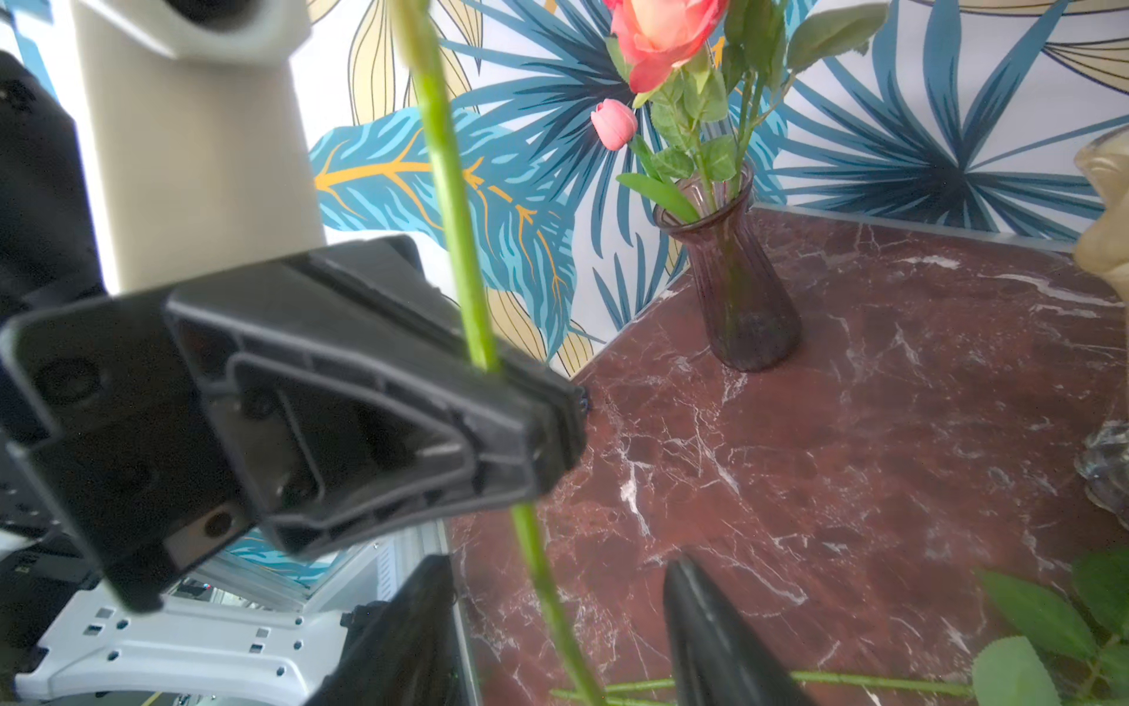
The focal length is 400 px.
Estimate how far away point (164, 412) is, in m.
0.088
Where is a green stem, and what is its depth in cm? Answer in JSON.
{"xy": [484, 351], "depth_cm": 6.8}
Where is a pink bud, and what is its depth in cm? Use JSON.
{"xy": [613, 119], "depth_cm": 38.1}
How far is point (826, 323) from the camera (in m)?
0.471
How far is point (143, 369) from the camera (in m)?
0.079
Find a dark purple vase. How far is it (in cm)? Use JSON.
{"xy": [750, 315], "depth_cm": 44.3}
